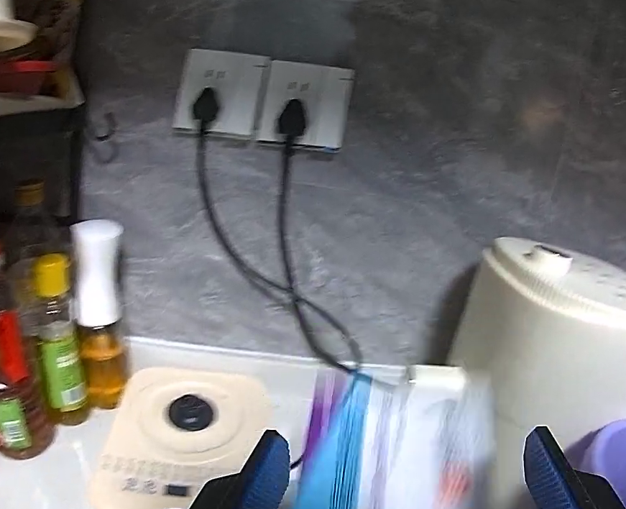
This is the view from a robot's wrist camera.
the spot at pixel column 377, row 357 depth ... 54 centimetres
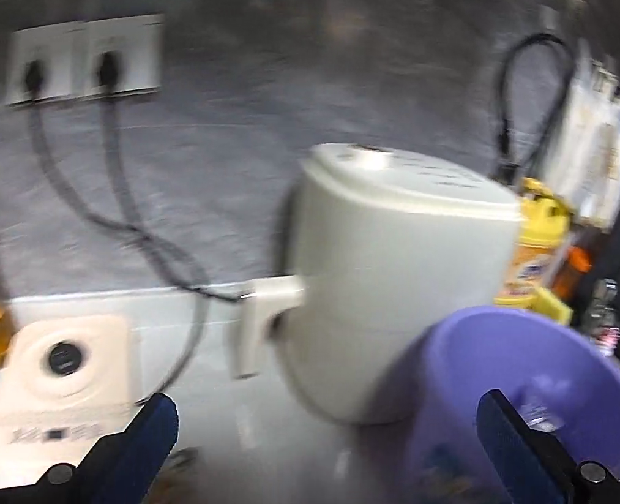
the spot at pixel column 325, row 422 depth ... 37 centimetres
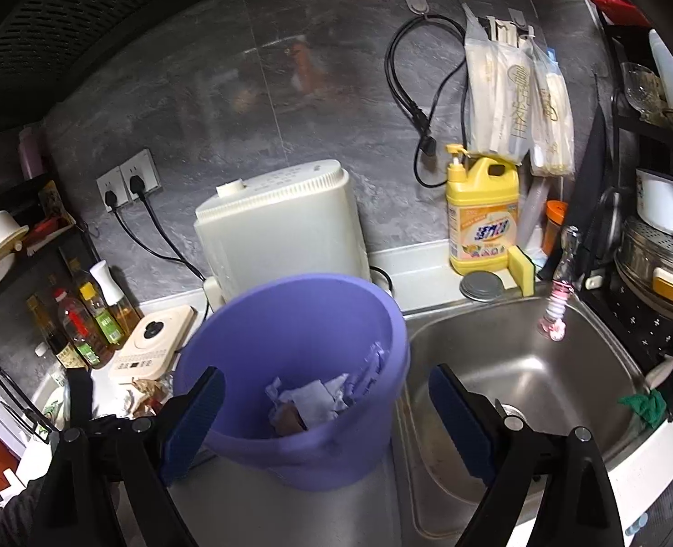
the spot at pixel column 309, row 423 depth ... 24 centimetres
